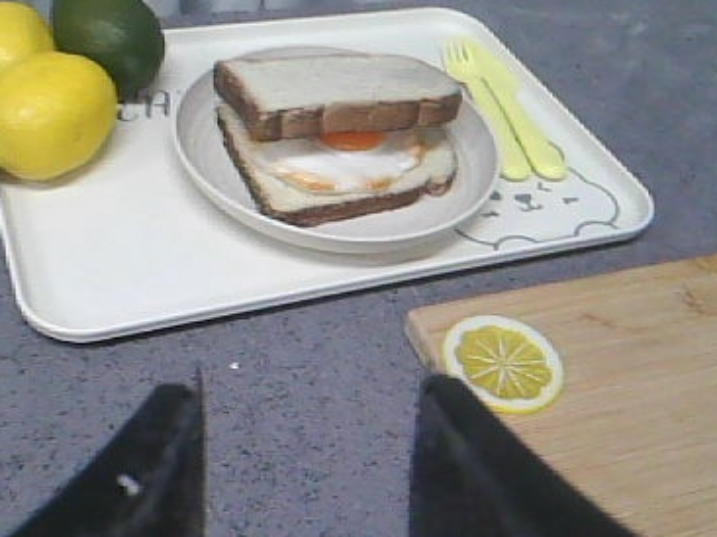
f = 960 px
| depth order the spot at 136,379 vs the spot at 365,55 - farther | The spot at 365,55. |
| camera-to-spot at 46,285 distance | 48.2 centimetres. |
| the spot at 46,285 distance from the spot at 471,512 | 42.3 centimetres. |
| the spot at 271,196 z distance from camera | 53.5 centimetres. |
